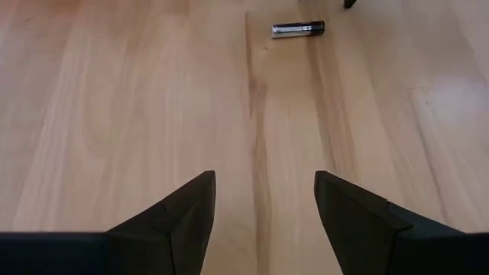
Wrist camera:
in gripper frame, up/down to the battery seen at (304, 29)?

up by 7.2 cm

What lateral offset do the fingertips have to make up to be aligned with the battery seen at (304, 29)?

right by 3.7 cm

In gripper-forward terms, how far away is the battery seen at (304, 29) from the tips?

12.4 cm

